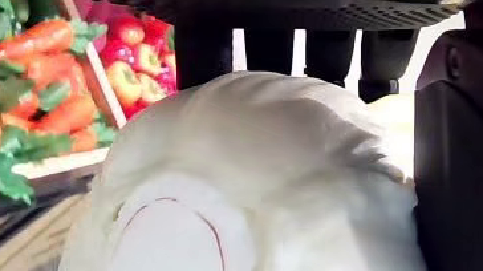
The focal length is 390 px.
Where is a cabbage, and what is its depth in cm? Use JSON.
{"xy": [243, 262], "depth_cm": 7.0}
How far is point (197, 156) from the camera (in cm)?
8.3
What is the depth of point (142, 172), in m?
0.09
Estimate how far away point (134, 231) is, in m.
0.08
